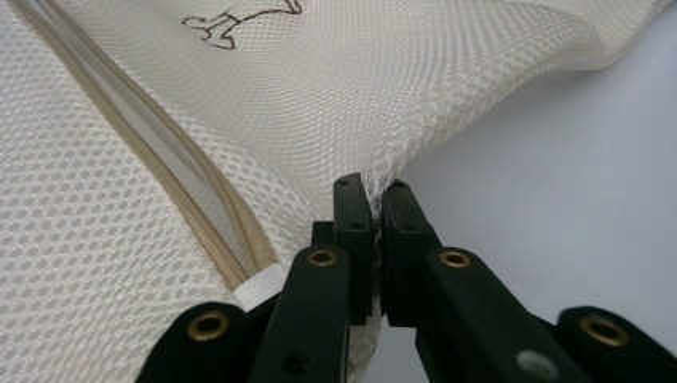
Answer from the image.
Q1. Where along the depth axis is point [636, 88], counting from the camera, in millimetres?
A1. 204 millimetres

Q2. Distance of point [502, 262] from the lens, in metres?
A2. 0.158 metres

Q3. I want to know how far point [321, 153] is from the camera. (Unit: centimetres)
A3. 15.6 centimetres

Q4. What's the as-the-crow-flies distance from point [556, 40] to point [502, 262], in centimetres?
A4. 9.6 centimetres

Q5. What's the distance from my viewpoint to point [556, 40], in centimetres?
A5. 13.7 centimetres

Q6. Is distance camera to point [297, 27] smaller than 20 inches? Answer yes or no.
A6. yes

